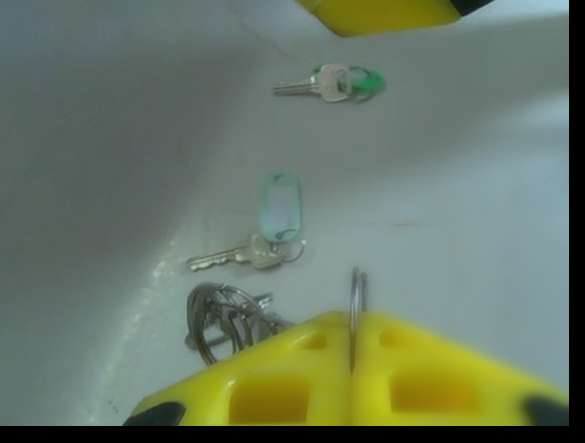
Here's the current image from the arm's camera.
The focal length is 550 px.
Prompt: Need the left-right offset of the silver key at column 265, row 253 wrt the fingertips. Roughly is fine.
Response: left by 45 mm

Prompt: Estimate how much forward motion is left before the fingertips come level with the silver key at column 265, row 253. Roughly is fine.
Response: approx. 162 mm

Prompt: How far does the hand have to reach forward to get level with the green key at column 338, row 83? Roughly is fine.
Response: approx. 270 mm

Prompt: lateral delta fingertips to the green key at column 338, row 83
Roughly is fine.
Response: left by 8 mm

